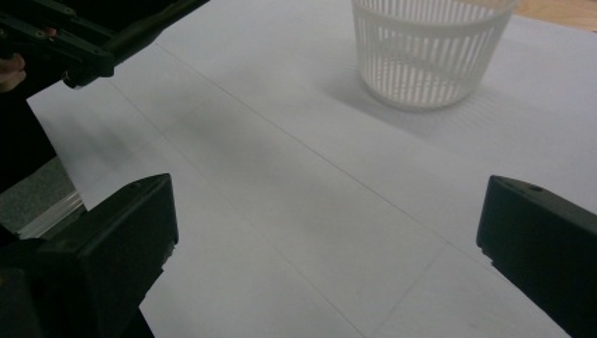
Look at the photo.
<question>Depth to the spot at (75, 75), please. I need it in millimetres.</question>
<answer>About 245 millimetres</answer>
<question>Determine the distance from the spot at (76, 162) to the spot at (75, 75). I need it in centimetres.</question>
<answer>About 15.7 centimetres</answer>
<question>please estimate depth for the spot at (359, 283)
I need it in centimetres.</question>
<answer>About 22.1 centimetres</answer>
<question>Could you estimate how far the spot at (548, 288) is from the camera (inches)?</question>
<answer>About 2.8 inches</answer>
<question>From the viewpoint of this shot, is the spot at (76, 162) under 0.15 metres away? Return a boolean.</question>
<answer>False</answer>
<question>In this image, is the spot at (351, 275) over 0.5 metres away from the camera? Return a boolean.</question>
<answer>False</answer>
